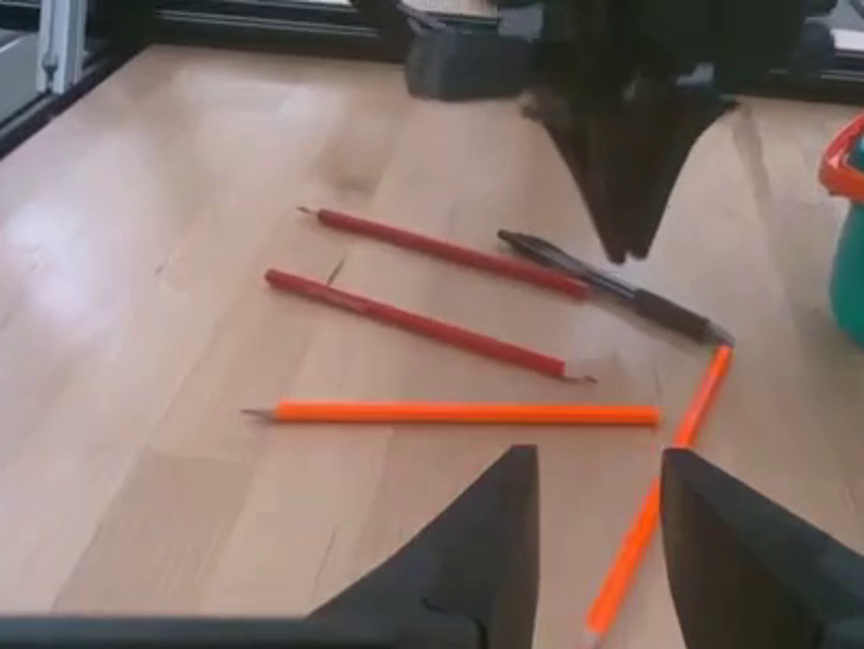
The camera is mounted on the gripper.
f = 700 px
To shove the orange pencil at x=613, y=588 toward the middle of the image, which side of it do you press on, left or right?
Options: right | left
right
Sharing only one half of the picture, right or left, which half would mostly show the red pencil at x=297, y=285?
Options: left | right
left
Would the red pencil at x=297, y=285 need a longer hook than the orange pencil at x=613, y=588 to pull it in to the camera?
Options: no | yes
yes
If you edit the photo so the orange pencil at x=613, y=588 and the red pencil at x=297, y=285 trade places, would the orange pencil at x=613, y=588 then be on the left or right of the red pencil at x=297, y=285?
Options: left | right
left
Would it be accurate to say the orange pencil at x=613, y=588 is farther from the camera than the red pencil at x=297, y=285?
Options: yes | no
no
